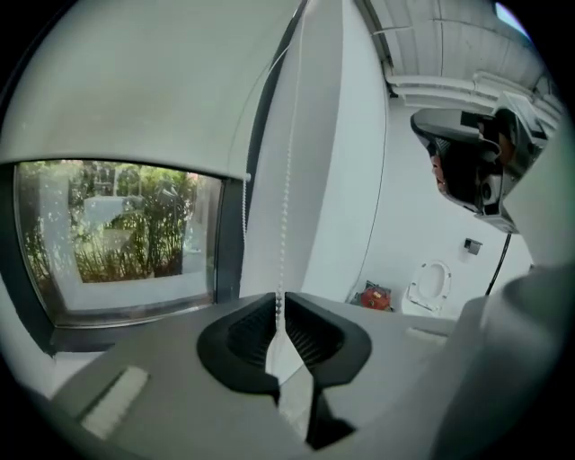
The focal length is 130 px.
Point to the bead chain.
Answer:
(280, 269)

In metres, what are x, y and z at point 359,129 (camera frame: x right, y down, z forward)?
(0.214, -0.277, 0.304)

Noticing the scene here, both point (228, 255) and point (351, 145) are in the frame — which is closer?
point (351, 145)

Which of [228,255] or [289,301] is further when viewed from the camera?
[228,255]

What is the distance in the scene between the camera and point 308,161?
25.5 centimetres

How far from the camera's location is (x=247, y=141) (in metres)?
0.33

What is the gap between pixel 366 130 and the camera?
0.35 metres

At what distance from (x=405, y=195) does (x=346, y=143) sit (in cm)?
126.8

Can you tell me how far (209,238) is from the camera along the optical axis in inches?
20.12

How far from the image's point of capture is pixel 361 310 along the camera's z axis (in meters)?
0.07

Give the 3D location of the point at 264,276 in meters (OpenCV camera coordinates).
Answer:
(-0.054, 0.134, 0.360)

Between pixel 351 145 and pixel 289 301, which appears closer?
pixel 289 301

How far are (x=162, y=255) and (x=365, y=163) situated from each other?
0.81m

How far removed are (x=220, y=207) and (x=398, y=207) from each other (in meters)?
1.44

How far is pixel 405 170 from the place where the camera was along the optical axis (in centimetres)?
101.6

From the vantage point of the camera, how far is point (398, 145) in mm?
1049

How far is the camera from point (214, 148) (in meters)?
0.28

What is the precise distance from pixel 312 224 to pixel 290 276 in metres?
0.13
